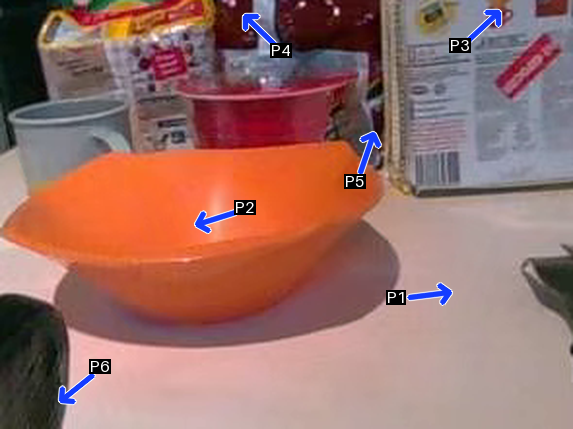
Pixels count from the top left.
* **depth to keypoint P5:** 24.1 inches
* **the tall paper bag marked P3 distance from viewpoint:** 19.7 inches
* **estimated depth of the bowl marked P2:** 18.1 inches
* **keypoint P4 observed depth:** 24.5 inches
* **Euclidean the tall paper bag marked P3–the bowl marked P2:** 9.0 inches
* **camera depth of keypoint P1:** 15.5 inches
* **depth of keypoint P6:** 3.9 inches
